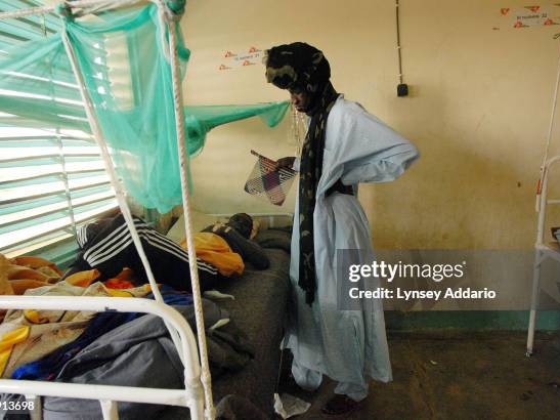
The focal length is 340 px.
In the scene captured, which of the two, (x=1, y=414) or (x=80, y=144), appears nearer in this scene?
(x=1, y=414)

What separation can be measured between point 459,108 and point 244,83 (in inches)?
51.0

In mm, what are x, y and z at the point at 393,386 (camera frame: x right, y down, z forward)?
(570, 886, 1719)

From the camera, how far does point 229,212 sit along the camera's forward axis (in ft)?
7.58

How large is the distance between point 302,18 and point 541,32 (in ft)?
4.39

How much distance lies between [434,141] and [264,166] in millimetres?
1077

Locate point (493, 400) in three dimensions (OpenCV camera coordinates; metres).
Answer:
(1.00, 0.89, 1.60)

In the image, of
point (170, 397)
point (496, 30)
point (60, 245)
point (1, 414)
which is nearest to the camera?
point (170, 397)

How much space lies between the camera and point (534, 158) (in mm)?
2023

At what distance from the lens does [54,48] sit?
739 millimetres

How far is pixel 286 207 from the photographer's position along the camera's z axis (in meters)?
2.27

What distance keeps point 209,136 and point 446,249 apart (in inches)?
66.5

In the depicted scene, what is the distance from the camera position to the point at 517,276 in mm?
2154

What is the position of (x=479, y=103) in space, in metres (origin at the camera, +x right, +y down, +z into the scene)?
(1.17, -0.62, 2.00)

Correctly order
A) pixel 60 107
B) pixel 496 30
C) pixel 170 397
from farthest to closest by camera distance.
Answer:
pixel 496 30, pixel 60 107, pixel 170 397

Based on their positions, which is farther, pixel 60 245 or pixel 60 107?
pixel 60 245

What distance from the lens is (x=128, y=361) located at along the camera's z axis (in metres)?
0.75

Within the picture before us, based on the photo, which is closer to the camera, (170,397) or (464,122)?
(170,397)

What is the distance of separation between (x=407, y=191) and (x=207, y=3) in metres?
1.67

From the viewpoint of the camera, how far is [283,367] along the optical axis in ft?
5.85

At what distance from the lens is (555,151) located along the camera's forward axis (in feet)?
6.61

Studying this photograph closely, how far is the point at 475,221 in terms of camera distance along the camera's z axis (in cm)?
213

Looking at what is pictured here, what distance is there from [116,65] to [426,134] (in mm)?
1823
